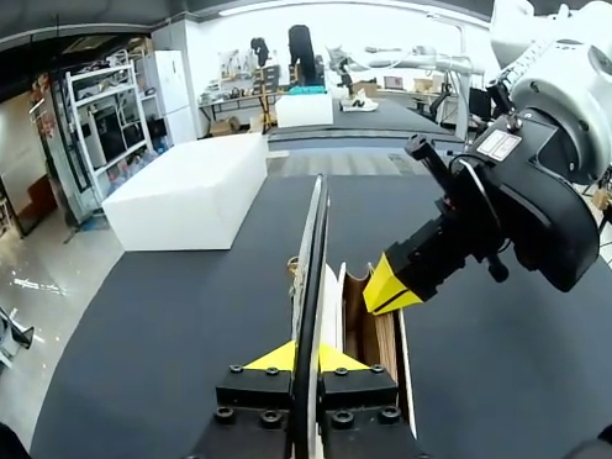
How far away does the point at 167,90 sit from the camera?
373.5 centimetres

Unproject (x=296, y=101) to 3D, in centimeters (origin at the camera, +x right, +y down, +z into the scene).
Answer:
(-5.5, -77.4, 144.8)

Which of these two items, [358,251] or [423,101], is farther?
[423,101]

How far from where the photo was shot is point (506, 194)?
11.5 cm

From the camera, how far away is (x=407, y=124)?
4.649 ft

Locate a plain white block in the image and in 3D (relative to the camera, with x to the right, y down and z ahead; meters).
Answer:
(195, 193), at (-0.205, -0.071, 0.455)

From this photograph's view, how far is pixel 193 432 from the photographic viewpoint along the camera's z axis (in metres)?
0.224

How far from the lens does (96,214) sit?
265.7 centimetres

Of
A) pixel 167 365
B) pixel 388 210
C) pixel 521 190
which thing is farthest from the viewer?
pixel 388 210

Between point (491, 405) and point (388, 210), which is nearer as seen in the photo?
point (491, 405)

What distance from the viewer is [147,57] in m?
3.247

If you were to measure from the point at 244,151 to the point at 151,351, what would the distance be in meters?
0.487

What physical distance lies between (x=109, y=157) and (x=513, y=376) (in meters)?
3.825

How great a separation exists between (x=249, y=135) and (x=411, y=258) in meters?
0.697

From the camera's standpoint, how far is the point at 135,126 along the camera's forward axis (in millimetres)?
3081

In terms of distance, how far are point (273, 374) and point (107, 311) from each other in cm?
50.6

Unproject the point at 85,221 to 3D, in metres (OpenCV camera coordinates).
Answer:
(-3.033, -0.195, 2.659)

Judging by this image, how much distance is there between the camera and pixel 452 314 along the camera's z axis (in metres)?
0.344
